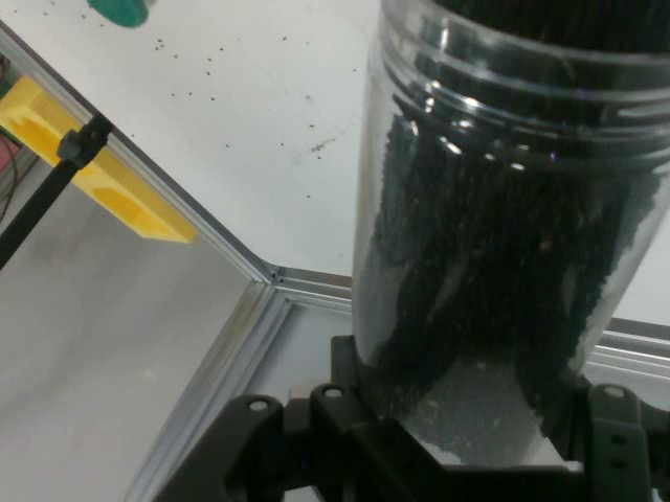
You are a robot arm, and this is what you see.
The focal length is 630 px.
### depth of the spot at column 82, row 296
roughly 1.312 m

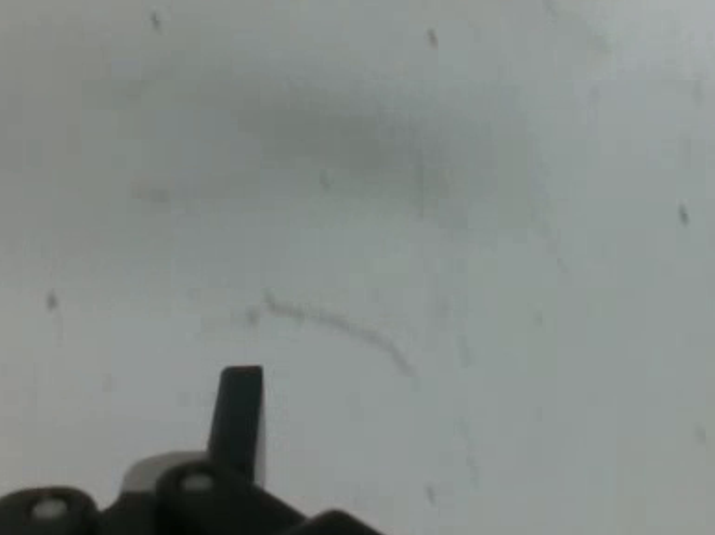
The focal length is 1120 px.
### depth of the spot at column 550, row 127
roughly 0.359 m

